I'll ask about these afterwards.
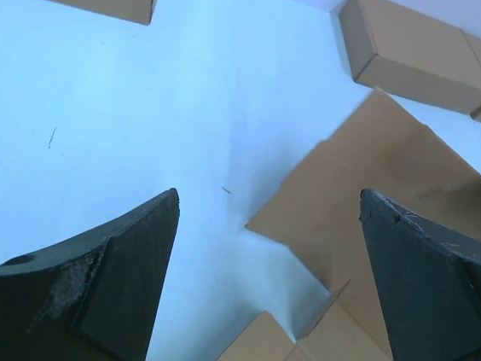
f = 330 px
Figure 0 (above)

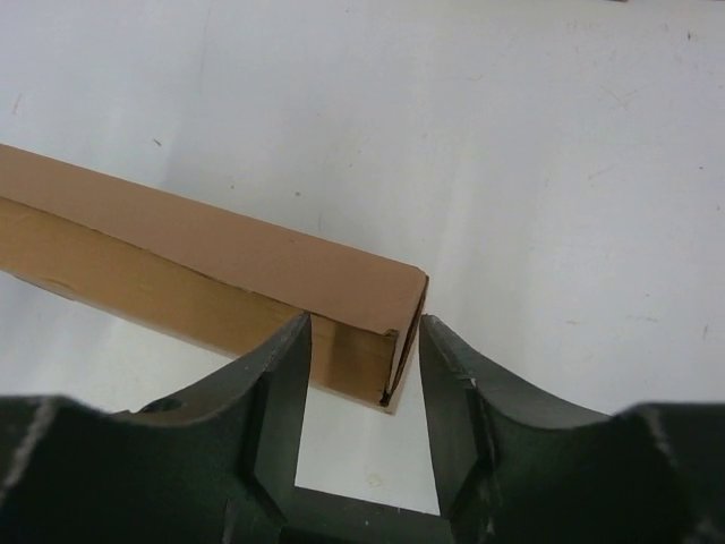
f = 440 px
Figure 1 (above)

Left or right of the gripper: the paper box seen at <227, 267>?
left
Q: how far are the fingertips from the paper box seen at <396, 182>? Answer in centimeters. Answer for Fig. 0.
18 cm
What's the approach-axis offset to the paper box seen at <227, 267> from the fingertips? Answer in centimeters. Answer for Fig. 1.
4 cm
